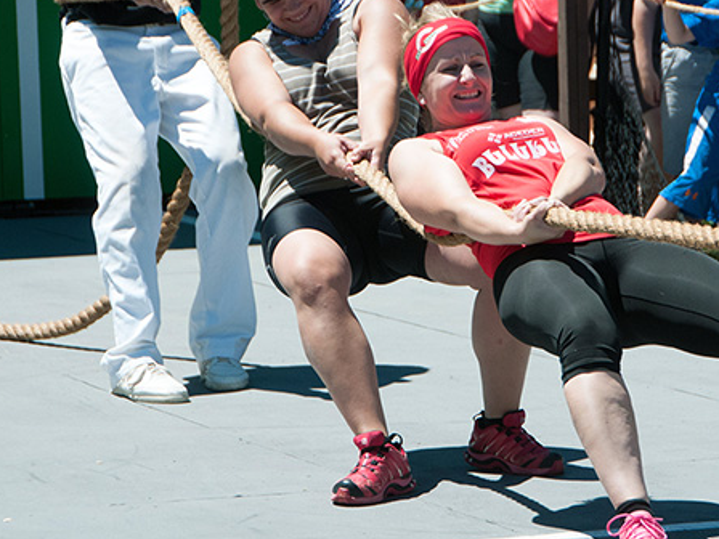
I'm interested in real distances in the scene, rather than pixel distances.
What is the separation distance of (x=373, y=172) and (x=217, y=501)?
3.31 feet

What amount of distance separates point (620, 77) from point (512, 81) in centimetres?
133

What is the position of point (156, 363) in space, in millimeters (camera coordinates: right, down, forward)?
(-722, 334, 10915)

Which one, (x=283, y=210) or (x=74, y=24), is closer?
(x=283, y=210)

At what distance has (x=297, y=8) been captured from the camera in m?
9.49

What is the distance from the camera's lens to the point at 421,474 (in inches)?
353

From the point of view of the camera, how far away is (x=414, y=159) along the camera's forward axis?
8.11 m

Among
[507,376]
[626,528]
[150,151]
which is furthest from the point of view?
[150,151]

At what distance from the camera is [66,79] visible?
11.3m

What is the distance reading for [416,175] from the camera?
804cm

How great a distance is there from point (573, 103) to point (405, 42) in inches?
298

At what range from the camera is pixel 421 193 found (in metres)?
7.97

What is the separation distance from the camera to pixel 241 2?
21921mm

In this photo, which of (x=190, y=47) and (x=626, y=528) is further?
(x=190, y=47)

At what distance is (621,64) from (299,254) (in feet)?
28.1

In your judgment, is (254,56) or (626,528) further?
(254,56)

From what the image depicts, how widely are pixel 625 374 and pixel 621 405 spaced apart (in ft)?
14.0

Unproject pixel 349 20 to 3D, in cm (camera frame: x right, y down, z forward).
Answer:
(-3, -79, 968)

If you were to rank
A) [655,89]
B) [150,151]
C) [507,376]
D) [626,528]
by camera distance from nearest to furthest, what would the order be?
[626,528] → [507,376] → [150,151] → [655,89]

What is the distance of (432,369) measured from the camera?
11.7 m

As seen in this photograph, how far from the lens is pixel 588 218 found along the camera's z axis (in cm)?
711

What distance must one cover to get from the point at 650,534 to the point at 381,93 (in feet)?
7.80

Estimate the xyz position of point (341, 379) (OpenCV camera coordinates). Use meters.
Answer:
(-0.05, 0.30, 8.47)
